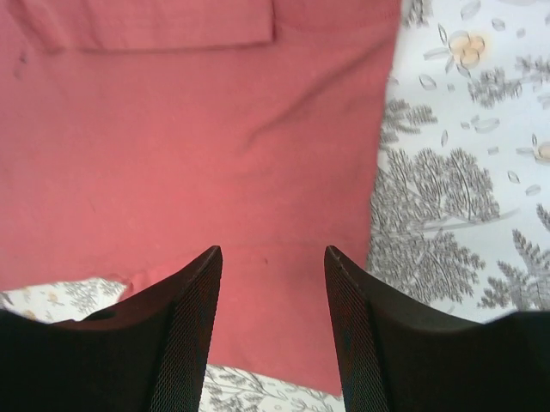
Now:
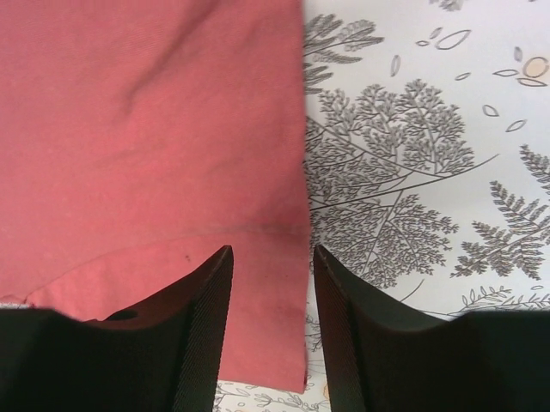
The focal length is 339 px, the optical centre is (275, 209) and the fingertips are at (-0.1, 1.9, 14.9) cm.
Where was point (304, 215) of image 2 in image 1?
[364, 238]
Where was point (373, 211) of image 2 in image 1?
[417, 242]
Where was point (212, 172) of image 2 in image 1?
[300, 196]
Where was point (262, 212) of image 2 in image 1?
[331, 231]
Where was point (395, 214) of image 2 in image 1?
[434, 246]
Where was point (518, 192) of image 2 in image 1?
[534, 240]
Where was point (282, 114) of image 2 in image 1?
[360, 161]
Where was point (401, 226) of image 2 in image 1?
[439, 257]
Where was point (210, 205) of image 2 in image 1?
[292, 221]
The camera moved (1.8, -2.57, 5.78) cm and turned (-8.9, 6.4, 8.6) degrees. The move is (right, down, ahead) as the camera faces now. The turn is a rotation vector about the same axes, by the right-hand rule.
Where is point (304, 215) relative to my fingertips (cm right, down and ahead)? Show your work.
In image 1: (364, 238)
Lens distortion: small
Without the rotation = (364, 238) rotated by (8.9, -6.4, -8.6) degrees = (324, 175)
Parallax in y = 175 - 215 = -40 px
Pixels from centre = 175 - 209 = -34 px
Depth = (focal length * move down - pixels from centre * move ahead) / parallax = (339 * (-2.57) - (-34) * 5.78) / (-40) = (-871.23 - (-196.52)) / (-40) = -674.71 / (-40) = 16.9 cm
Right of the camera = (x - centre x) * depth / focal length = (304 - 275) * 16.9 / 339 = 1.4 cm
Down from the camera = (y - centre y) * depth / focal length = (215 - 209) * 16.9 / 339 = 0.3 cm
Offset = (right, down, depth) - fingertips = (1.4, 0.3, 16.9) - (-0.1, 1.9, 14.9) = (1.5, -1.6, 2.0) cm
Would closing now pinch that exact spot? no
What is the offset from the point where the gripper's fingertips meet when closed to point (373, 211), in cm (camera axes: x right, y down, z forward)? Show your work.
In image 1: (417, 242)
Lens distortion: small
Without the rotation = (417, 242) rotated by (8.9, -6.4, -8.6) degrees = (374, 171)
Parallax in y = 171 - 211 = -40 px
Pixels from centre = 171 - 209 = -38 px
Depth = (focal length * move down - pixels from centre * move ahead) / parallax = (339 * (-2.57) - (-38) * 5.78) / (-40) = (-871.23 - (-219.64)) / (-40) = -651.59 / (-40) = 16.3 cm
Right of the camera = (x - centre x) * depth / focal length = (373 - 275) * 16.3 / 339 = 4.7 cm
Down from the camera = (y - centre y) * depth / focal length = (211 - 209) * 16.3 / 339 = 0.1 cm
Offset = (right, down, depth) - fingertips = (4.7, 0.1, 16.3) - (-0.1, 1.9, 14.9) = (4.8, -1.8, 1.4) cm
Would closing now pinch that exact spot? no
